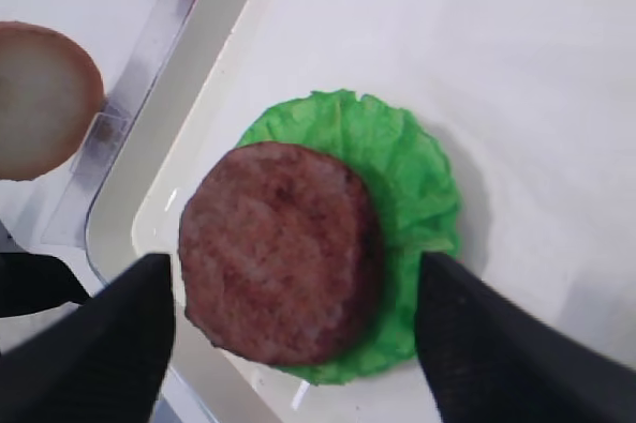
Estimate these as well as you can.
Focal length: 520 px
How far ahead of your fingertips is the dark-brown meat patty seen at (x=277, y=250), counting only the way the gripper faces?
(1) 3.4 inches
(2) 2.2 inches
(2)
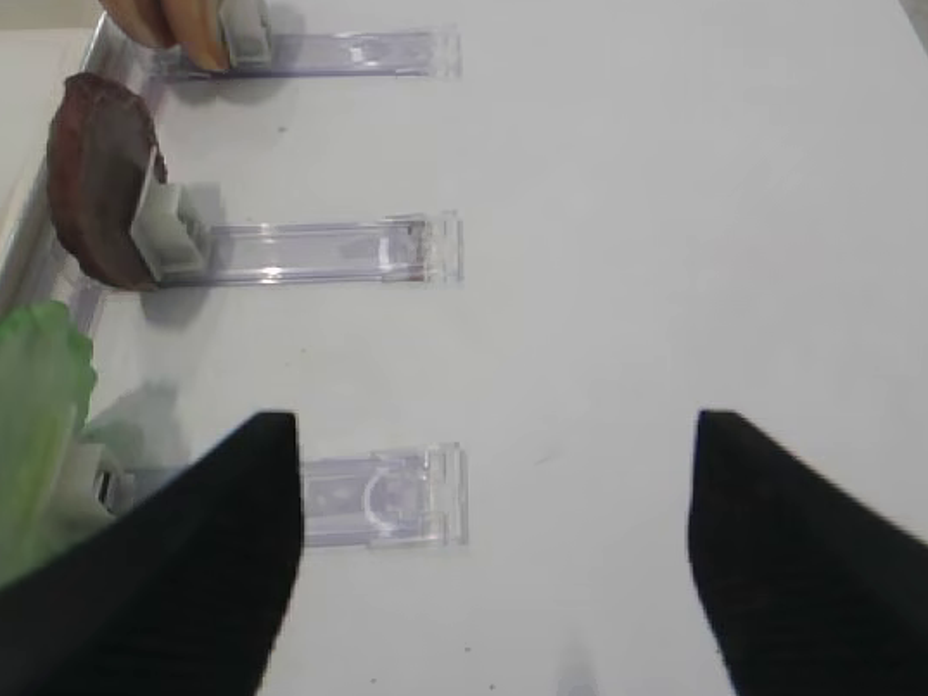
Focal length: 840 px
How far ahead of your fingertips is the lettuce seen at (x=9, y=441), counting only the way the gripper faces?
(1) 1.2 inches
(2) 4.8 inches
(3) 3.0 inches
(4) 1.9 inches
(2)
